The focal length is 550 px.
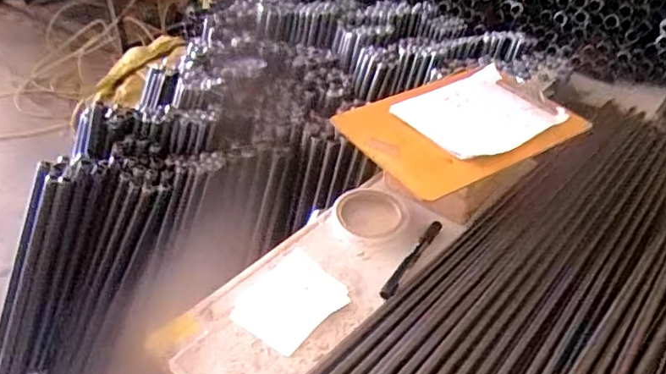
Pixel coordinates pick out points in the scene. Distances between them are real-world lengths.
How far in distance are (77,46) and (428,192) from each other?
2275 millimetres

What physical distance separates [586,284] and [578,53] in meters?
0.565

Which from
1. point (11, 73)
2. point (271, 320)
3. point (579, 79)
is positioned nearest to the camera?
point (271, 320)

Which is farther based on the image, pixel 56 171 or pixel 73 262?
pixel 73 262

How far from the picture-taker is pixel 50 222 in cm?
88.6

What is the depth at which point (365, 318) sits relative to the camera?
0.599 meters

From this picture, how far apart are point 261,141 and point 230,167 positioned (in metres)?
0.086

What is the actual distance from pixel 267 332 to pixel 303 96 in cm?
59.9

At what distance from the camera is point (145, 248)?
3.049ft

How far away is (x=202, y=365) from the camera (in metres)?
0.551

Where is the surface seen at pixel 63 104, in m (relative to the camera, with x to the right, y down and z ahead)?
(-1.157, -0.354, 2.350)

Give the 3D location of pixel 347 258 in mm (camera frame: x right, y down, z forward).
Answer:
(17, 87, 664)

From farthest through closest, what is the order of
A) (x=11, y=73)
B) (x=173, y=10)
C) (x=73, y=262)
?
(x=11, y=73)
(x=173, y=10)
(x=73, y=262)

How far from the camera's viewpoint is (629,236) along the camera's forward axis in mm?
681

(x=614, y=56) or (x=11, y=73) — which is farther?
(x=11, y=73)

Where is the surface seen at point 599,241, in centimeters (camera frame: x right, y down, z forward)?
(32.9, 6.7, 67.6)

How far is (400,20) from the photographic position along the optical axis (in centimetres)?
109.6

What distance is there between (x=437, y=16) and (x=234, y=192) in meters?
0.525

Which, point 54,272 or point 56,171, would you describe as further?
point 54,272

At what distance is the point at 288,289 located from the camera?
0.616m

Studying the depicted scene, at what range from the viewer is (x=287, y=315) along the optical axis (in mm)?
595

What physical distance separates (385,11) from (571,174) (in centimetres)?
52.0

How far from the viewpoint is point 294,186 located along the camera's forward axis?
0.993m
